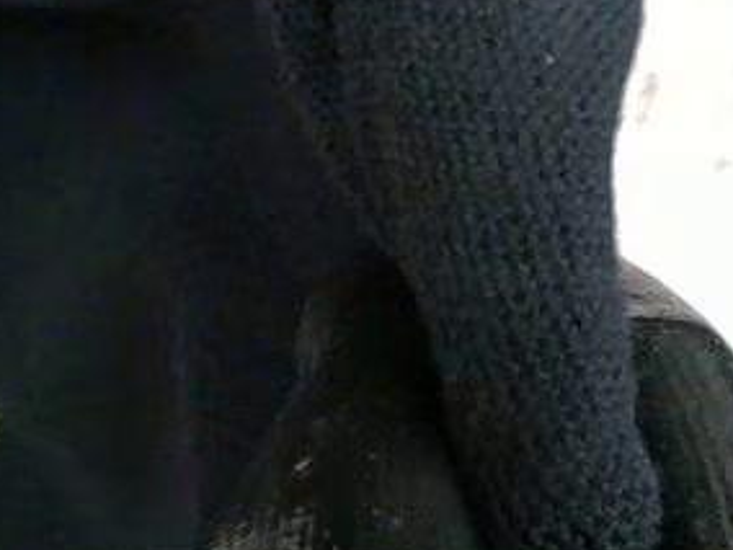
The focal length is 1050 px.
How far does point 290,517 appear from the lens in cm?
6.0

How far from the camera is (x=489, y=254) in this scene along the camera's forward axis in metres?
0.062

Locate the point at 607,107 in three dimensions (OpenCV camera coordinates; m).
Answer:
(0.014, -0.010, 0.063)

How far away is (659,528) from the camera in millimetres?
63

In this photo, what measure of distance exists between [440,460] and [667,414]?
0.014m

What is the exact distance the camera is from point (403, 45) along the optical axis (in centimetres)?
6.3

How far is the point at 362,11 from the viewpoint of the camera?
6.4 cm

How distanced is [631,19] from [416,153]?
1.5cm

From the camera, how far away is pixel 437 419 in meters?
0.066

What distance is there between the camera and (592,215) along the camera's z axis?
6.3 centimetres

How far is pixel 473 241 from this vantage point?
0.203 ft

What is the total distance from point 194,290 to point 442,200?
54 mm

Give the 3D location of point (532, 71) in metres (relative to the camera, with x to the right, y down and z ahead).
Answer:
(0.010, -0.012, 0.061)

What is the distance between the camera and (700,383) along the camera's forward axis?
66 mm

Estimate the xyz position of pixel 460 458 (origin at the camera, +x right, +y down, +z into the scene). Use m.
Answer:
(0.006, 0.011, 0.064)
